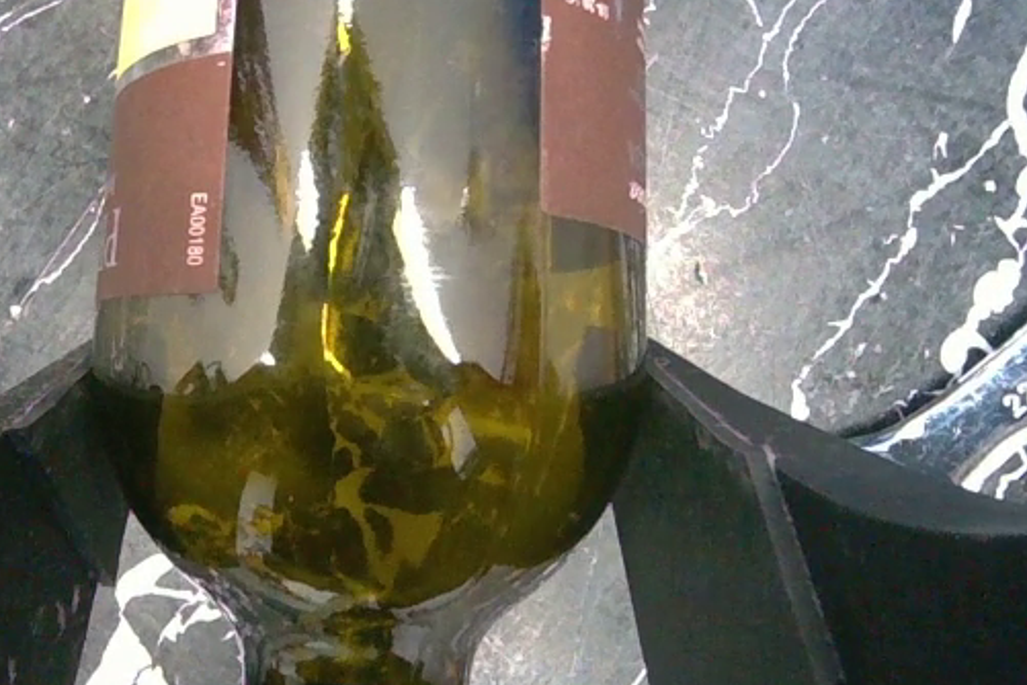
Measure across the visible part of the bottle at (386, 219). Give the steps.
Actual size ~ 6.6 cm
Edges: (103, 219), (644, 219)
Size in pixels = 644 - 103 = 541 px
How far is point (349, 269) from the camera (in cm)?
9.2
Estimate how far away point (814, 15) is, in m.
0.20
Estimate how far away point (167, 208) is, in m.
0.10
